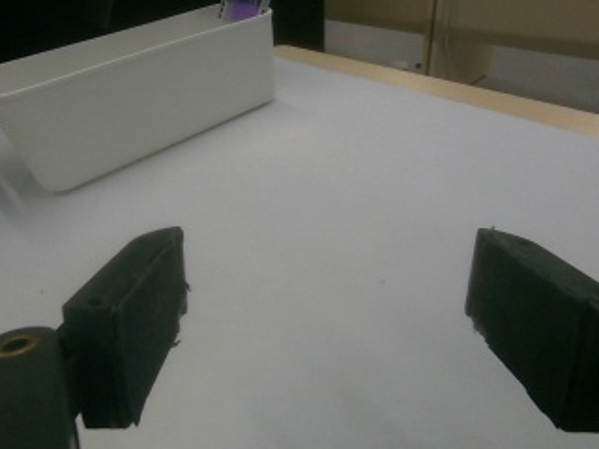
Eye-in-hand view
Verify: pixel (388, 43) has smaller depth from the camera than the bin at (135, 88). Yes or no?
No

Which one is more distant from the lens: pixel (504, 264) or pixel (139, 174)?
Pixel (139, 174)

Checking: how far is the bin at (135, 88) from pixel (259, 393)?
10.7 inches

